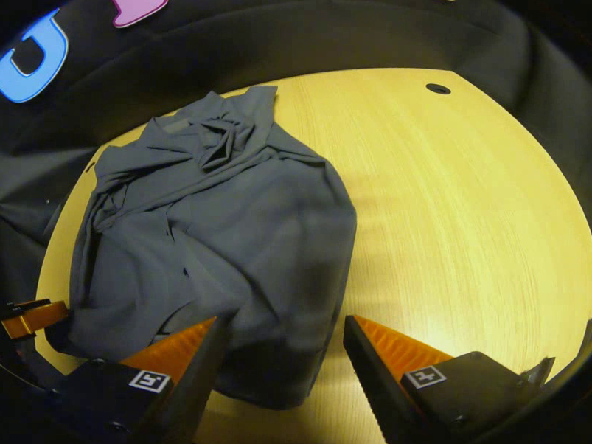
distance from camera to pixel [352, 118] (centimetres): 34.5
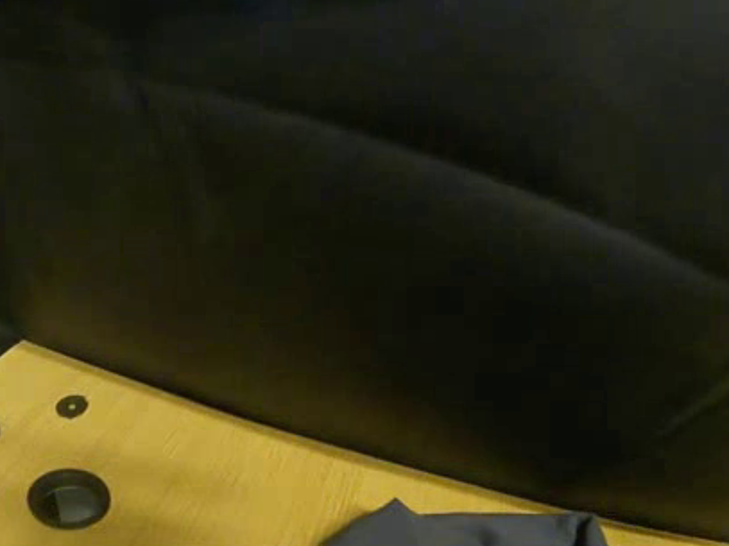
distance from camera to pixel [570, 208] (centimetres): 23.0
